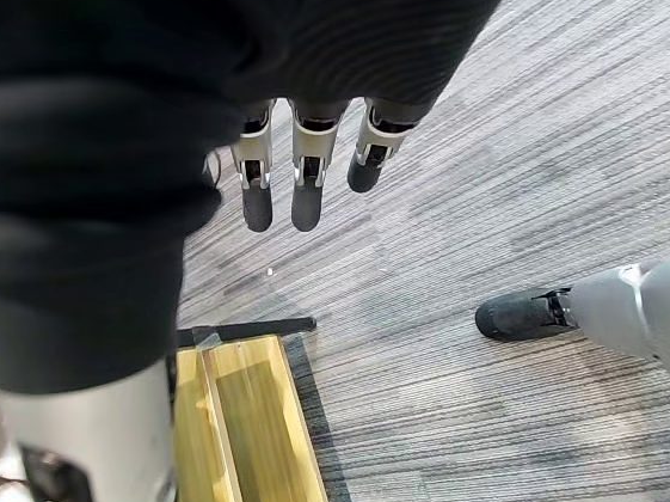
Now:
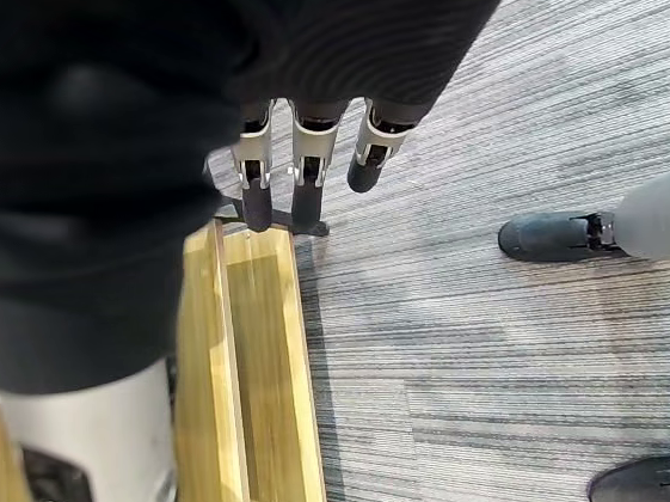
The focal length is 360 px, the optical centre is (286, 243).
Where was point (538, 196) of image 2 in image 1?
[499, 270]
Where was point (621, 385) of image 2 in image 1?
[629, 447]
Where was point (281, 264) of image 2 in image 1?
[274, 368]
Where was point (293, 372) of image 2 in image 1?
[305, 484]
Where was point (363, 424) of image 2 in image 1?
out of view
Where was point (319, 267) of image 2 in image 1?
[313, 361]
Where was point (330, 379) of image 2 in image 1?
[345, 480]
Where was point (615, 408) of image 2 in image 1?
[631, 471]
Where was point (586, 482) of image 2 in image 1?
out of view
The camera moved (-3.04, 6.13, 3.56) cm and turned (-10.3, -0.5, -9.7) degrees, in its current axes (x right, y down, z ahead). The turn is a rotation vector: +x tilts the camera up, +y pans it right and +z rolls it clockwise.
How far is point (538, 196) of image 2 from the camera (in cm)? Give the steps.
Match in image 1: (499, 270)
Lens distortion: small
Corrected for the turn = (499, 270) rotated by (10.3, 0.5, 9.7) degrees = (500, 241)
Disparity in y = 241 − 196 = 45 px
Pixels from centre = 241 − 243 = -2 px
Depth = (focal length × move down − pixels from centre × move ahead) ÷ disparity = (360 × 6.13 − (-2) × 3.56) ÷ 45 = (2206.8 − (-7.12)) ÷ 45 = 2213.92 ÷ 45 = 49.2 cm
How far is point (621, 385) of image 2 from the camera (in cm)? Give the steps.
Match in image 1: (629, 447)
Lens distortion: too large to triangulate
Depth ≈ 43.6 cm
